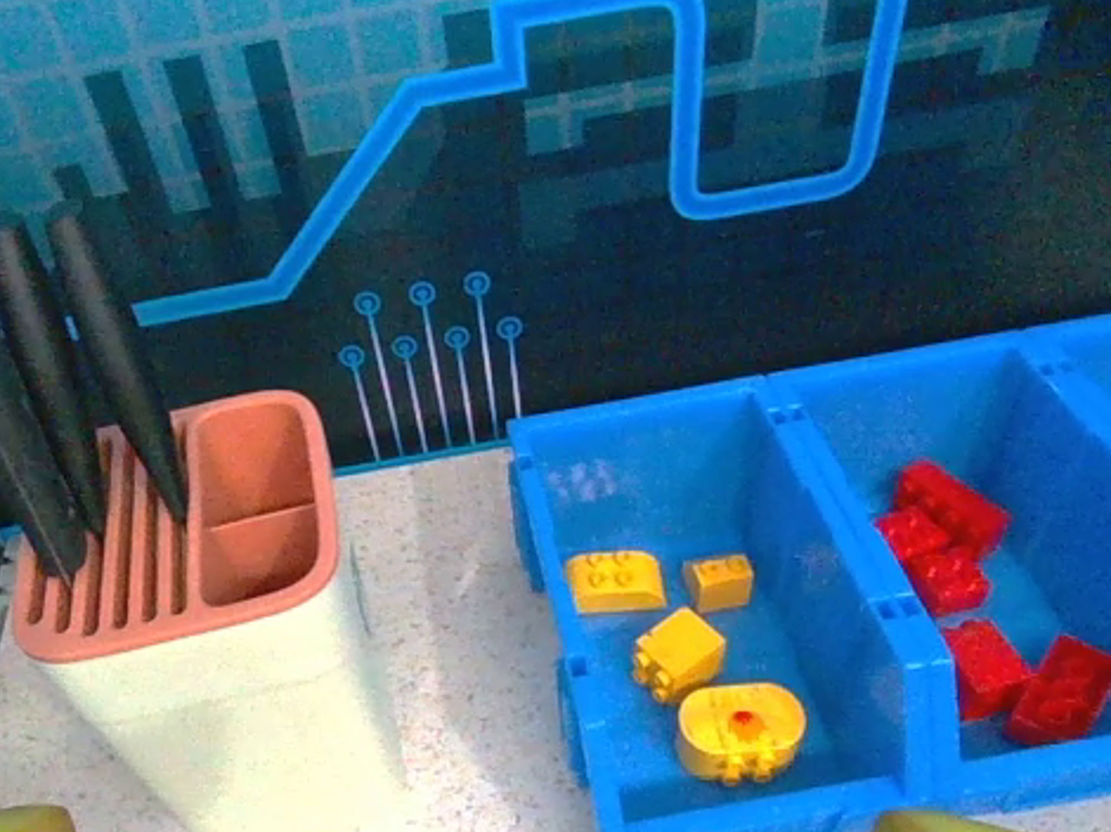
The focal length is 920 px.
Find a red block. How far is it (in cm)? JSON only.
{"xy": [1060, 705], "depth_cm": 46.6}
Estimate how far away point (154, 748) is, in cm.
39.8
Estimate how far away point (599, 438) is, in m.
0.533
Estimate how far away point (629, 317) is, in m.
0.645
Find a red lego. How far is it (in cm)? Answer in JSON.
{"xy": [977, 523], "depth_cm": 53.8}
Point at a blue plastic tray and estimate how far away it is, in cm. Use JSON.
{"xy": [771, 469], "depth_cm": 51.3}
